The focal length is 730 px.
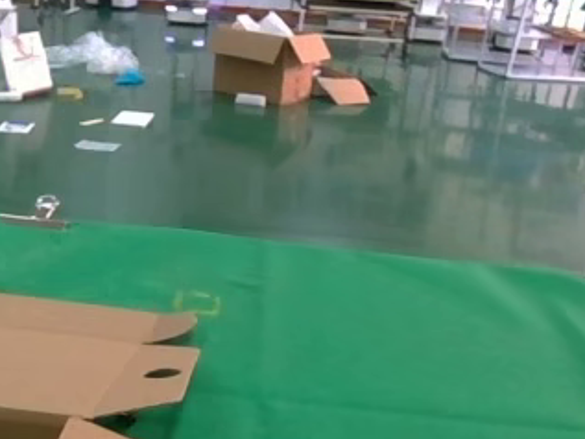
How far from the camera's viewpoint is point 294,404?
1.670 ft

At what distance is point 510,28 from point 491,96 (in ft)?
3.640

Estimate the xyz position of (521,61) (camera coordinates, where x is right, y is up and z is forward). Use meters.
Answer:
(1.654, 1.148, 5.499)

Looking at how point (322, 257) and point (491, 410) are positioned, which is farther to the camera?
point (322, 257)

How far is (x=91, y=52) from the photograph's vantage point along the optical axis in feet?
15.873

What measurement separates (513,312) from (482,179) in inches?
115.13

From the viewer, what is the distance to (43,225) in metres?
0.729

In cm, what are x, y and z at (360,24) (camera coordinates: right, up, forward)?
(54.4, 158.6, 604.1)

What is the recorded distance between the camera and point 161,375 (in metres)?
0.466

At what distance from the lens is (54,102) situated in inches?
157.33

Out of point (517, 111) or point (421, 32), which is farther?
point (421, 32)

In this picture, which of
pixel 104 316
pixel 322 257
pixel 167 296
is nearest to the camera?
pixel 104 316

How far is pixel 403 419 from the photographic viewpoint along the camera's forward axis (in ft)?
1.673

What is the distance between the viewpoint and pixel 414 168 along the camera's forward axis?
3560 mm

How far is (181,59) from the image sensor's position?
5.112 m

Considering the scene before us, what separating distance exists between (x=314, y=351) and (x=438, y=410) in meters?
0.106

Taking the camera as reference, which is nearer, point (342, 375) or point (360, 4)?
point (342, 375)

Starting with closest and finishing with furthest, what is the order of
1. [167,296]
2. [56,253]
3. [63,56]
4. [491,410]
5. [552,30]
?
[491,410]
[167,296]
[56,253]
[63,56]
[552,30]

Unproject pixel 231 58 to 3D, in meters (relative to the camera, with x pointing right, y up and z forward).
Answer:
(-0.364, 0.948, 4.271)

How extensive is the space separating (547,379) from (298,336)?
0.195m

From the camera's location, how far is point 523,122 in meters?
4.341

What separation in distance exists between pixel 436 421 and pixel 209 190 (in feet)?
8.640

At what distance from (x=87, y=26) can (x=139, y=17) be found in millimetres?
626
